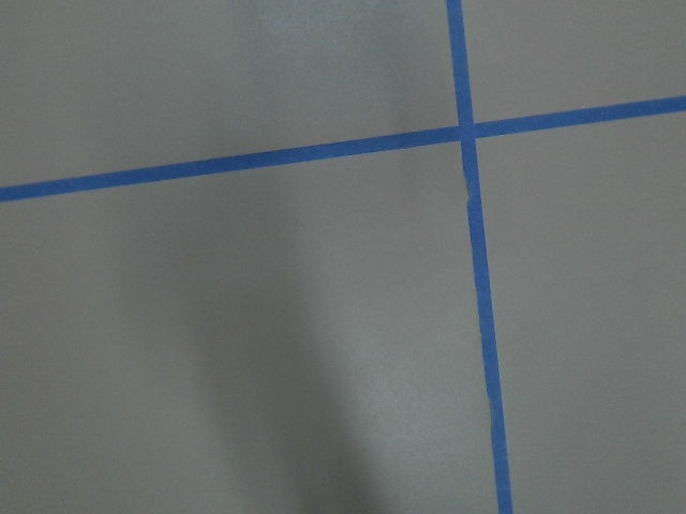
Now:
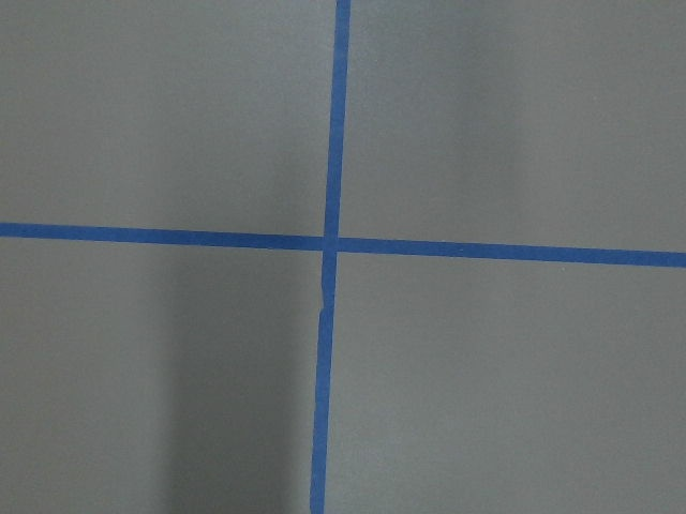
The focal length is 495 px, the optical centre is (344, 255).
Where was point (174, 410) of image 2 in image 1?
[338, 325]
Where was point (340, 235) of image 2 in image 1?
[476, 120]
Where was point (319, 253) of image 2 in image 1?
[458, 143]
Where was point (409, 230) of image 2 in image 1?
[546, 104]
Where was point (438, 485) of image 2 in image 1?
[609, 350]
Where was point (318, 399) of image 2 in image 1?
[479, 289]
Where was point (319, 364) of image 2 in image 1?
[475, 255]
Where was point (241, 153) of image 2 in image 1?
[360, 54]
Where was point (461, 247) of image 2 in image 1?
[601, 112]
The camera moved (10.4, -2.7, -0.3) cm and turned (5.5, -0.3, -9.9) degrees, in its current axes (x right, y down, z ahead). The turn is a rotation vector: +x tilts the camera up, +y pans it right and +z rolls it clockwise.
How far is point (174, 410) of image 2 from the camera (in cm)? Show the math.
In image 1: (338, 325)
Lens distortion: small
With the camera's turn undone = (338, 325) rotated by (-5.5, 0.3, 9.9) degrees = (324, 372)
Disparity in x = 324 − 174 = 150 px
Pixels from centre = 324 − 344 = -20 px
Depth = (focal length × move right − pixels from centre × move ahead) / disparity = (495 × 10.4 − (-20) × (-0.3)) / 150 = (5148 − 6) / 150 = 5142 / 150 = 34.3 cm
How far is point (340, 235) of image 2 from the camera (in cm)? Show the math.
In image 1: (476, 120)
Lens distortion: small
With the camera's turn undone = (476, 120) rotated by (-5.5, 0.3, 9.9) degrees = (493, 194)
Disparity in x = 493 − 340 = 153 px
Pixels from centre = 493 − 344 = 149 px
Depth = (focal length × move right − pixels from centre × move ahead) / disparity = (495 × 10.4 − 149 × (-0.3)) / 153 = (5148 − (-44.7)) / 153 = 5192.7 / 153 = 33.9 cm
